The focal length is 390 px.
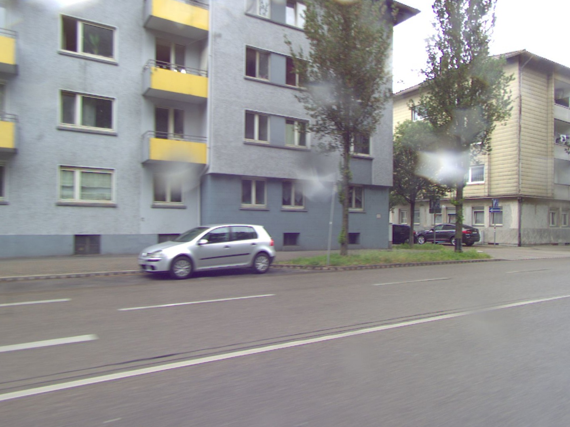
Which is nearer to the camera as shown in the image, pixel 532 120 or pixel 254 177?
pixel 254 177

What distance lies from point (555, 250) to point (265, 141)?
18545mm

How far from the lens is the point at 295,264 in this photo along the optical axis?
13526 mm

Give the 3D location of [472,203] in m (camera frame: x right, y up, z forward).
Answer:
(14.43, 0.74, 31.67)

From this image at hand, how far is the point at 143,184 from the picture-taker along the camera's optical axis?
1542cm

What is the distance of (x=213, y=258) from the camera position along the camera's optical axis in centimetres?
1084

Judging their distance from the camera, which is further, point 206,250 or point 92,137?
point 92,137

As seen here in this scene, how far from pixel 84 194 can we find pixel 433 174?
19.3 m

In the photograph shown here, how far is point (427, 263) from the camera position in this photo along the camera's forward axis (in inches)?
613

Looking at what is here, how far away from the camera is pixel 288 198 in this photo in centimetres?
2128

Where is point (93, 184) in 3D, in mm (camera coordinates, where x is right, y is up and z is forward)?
(-7476, 1112, 14597)

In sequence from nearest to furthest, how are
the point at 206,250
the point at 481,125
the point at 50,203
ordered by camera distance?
the point at 206,250 < the point at 50,203 < the point at 481,125

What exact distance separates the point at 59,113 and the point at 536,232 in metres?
32.3

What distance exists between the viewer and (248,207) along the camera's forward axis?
17.1 m

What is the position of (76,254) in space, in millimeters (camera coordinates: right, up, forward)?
(-7905, -1478, 14121)

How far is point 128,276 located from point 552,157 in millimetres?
34178

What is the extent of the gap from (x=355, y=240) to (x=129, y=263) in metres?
12.2

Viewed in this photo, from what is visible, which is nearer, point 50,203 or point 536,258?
point 50,203

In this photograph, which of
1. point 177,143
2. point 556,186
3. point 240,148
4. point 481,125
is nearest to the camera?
point 177,143

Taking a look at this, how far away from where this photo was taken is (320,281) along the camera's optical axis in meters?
9.80

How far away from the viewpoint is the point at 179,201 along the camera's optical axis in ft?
53.8

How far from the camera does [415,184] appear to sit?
2530 cm

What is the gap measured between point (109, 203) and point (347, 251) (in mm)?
10378
